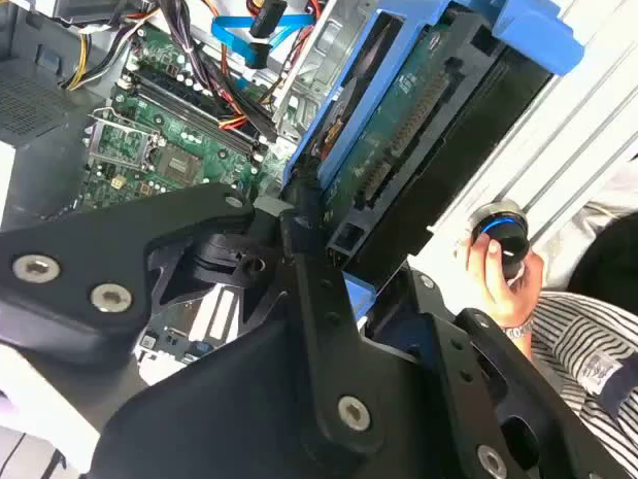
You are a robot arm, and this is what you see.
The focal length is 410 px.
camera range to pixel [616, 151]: 46.0cm.
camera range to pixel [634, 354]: 61.2cm.
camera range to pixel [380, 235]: 11.8cm.
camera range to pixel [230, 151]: 44.8cm.
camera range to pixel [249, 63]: 23.4cm.
